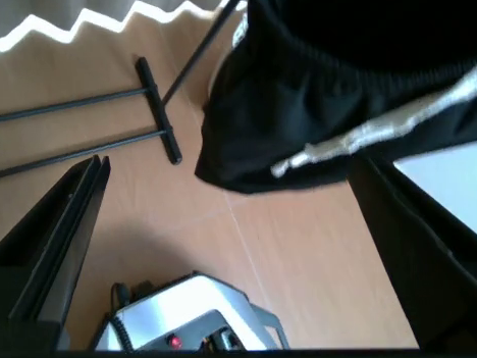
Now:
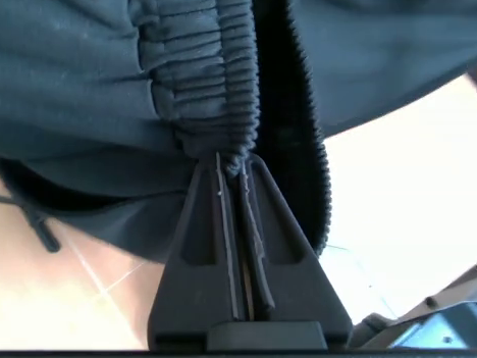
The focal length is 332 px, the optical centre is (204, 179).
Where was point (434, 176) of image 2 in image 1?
[346, 262]
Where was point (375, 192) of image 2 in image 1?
[297, 264]
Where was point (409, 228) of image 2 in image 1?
[318, 307]
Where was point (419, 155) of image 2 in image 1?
[338, 239]
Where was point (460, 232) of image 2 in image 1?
[357, 319]
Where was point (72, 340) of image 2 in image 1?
out of view
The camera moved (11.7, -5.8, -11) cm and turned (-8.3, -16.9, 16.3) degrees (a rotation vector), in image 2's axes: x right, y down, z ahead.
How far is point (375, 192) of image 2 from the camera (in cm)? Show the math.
In image 1: (297, 264)
Lens distortion: small
With the camera's turn undone = (297, 264) rotated by (8.3, 16.9, -16.3) degrees = (428, 175)
Parallax in x = 428 − 375 = 53 px
Pixels from centre = 428 − 204 = 224 px
Depth = (focal length × move right − pixels from centre × move ahead) / parallax = (332 × 11.7 − 224 × (-11)) / 53 = (3884.4 − (-2464)) / 53 = 6348.4 / 53 = 119.8 cm
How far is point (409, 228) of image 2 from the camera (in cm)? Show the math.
In image 1: (318, 307)
Lens distortion: small
With the camera's turn undone = (318, 307) rotated by (8.3, 16.9, -16.3) degrees = (466, 216)
Parallax in x = 466 − 409 = 57 px
Pixels from centre = 466 − 204 = 262 px
Depth = (focal length × move right − pixels from centre × move ahead) / parallax = (332 × 11.7 − 262 × (-11)) / 57 = (3884.4 − (-2882)) / 57 = 6766.4 / 57 = 118.7 cm
